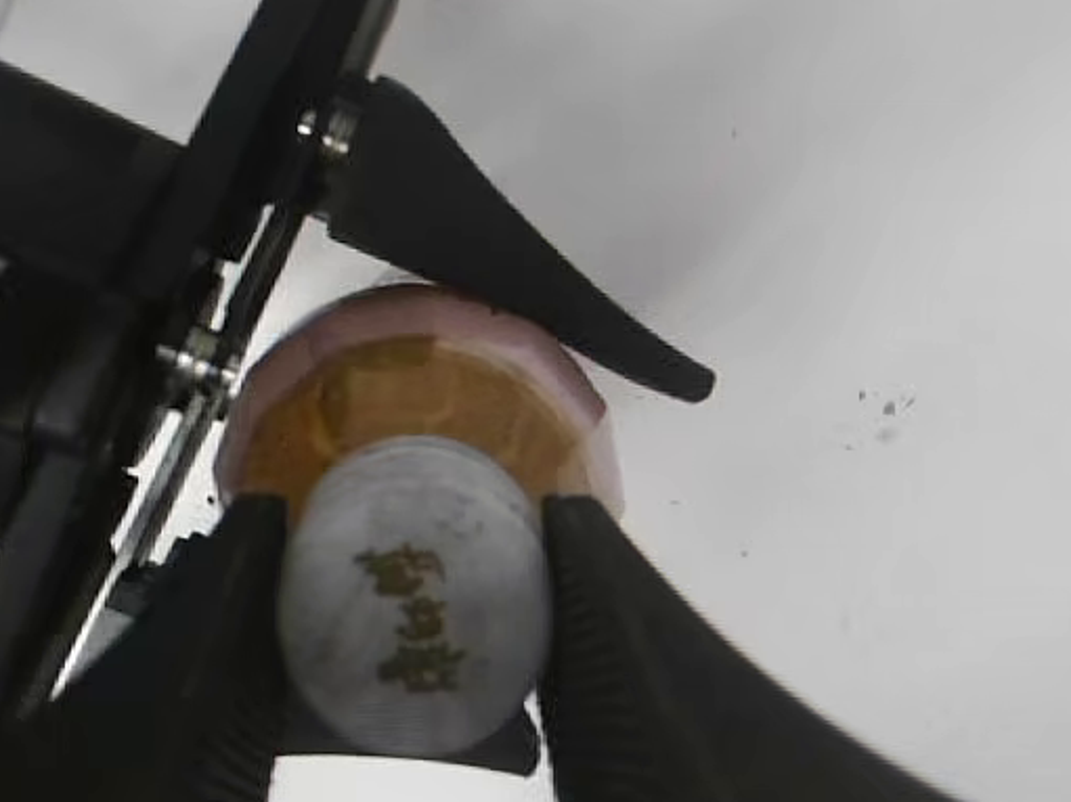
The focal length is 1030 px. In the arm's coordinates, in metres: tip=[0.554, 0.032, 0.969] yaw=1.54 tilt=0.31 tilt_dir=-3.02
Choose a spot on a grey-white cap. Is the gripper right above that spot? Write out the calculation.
Grey-white cap: at (418, 620)
Spot straight below the gripper: (418, 577)
Gap right in the picture ≈ 0.001 m
Gap up in the picture ≈ 0.002 m
Picture right, in the arm's axes = (cos(yaw), sin(yaw)) = (cos(1.54), sin(1.54)) = (0.031, 1.000)
Picture up, in the arm's axes = (-sin(yaw), cos(yaw)) = (-1.000, 0.031)
Move = gap right × picture right + gap up × picture up = 0.001 × (0.031, 1.000) + 0.002 × (-1.000, 0.031) = (-0.002, 0.001) m
New position = tip + move = (0.554, 0.032) + (-0.002, 0.001) = (0.552, 0.033) m
Length of the move = √((-0.002)² + 0.001²) = 0.002 m
Lined up (within 0.02 m)? 0.002 < 0.02, so yes
